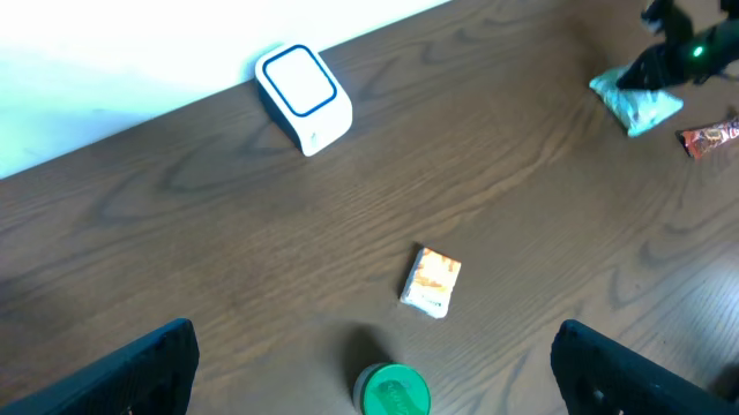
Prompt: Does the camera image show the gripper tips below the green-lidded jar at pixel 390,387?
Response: No.

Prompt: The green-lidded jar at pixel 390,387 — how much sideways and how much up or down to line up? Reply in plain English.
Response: About 18 mm right and 240 mm down.

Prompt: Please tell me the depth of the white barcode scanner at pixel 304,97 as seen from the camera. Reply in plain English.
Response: The camera is 480 mm from the white barcode scanner at pixel 304,97.

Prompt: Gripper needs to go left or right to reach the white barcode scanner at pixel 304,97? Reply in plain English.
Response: For the white barcode scanner at pixel 304,97, it's left.

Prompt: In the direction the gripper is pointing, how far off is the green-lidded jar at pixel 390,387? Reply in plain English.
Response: That'd be 174 mm.

